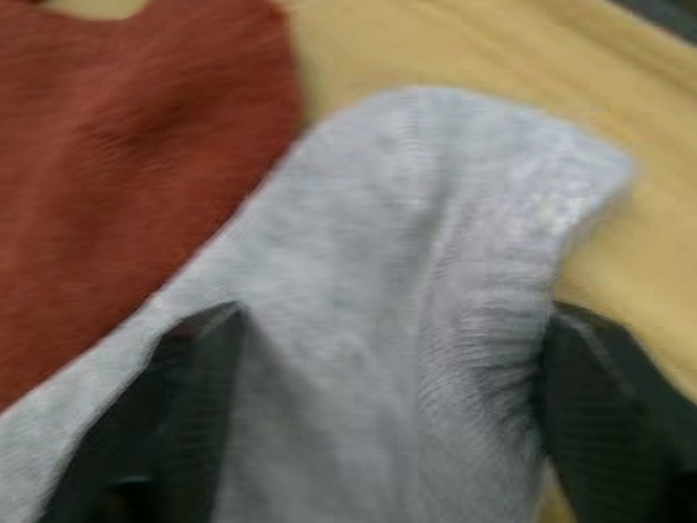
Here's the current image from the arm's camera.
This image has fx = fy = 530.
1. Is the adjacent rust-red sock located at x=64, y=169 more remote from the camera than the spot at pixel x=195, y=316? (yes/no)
Yes.
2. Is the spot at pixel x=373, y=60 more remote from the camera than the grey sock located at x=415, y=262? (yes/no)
Yes.
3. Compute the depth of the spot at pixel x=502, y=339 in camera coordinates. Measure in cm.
8.9 centimeters.
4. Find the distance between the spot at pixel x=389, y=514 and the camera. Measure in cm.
8.9 centimeters.
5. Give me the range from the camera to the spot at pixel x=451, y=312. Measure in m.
0.095 meters.
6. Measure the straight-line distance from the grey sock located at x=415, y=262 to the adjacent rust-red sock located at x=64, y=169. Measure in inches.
3.4 inches.
